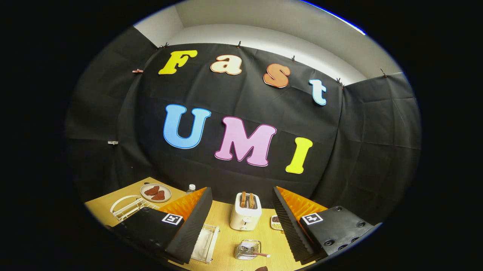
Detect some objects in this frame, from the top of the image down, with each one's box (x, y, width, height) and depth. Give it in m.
1. blue letter U: [163, 104, 48, 45], 0.686 m
2. pink letter M: [215, 117, 62, 50], 0.738 m
3. yellow letter I: [286, 137, 27, 37], 0.791 m
4. brown steak: [145, 186, 15, 10], 0.500 m
5. white toaster: [230, 192, 32, 39], 0.393 m

